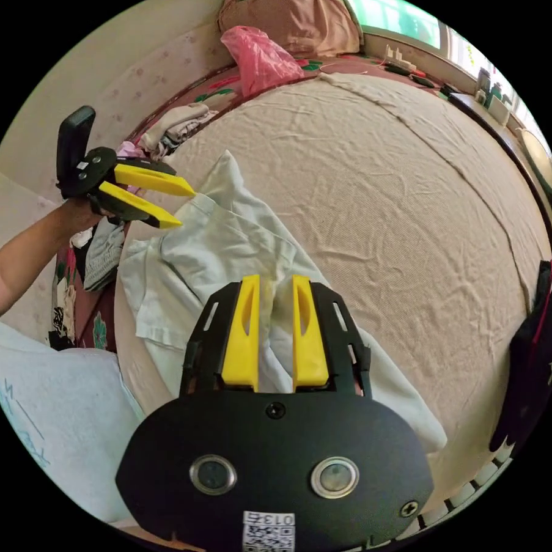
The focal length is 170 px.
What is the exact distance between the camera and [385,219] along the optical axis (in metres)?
0.17

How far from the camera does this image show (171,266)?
0.709ft

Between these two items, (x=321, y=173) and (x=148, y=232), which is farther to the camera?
(x=148, y=232)

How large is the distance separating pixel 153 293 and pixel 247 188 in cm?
20.9

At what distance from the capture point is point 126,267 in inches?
9.67

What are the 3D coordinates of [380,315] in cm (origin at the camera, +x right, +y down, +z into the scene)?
(10.9, 4.0, 15.7)

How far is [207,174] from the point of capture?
252mm

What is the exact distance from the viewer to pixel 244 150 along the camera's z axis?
0.25m

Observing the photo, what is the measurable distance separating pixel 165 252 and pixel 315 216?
20.6 cm

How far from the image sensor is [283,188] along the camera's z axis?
0.21 metres

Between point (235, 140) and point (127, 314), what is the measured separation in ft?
1.27

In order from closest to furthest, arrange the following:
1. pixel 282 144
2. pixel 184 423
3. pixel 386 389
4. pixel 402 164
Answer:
1. pixel 184 423
2. pixel 386 389
3. pixel 402 164
4. pixel 282 144

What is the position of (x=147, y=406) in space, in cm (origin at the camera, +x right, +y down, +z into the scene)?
(-23.2, 23.8, 20.1)

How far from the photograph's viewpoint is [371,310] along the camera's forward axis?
0.16m

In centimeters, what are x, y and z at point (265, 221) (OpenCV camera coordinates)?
(-1.2, -6.5, 19.9)

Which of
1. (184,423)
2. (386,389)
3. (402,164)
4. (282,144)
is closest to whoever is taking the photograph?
(184,423)

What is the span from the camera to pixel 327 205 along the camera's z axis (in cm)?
19.3

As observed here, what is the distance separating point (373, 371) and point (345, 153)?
28.2 cm

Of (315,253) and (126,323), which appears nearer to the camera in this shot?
(315,253)

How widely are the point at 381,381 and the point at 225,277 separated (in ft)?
0.69

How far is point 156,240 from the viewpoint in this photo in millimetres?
246

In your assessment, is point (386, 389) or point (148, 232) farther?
point (148, 232)

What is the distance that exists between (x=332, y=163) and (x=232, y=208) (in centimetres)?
15.2
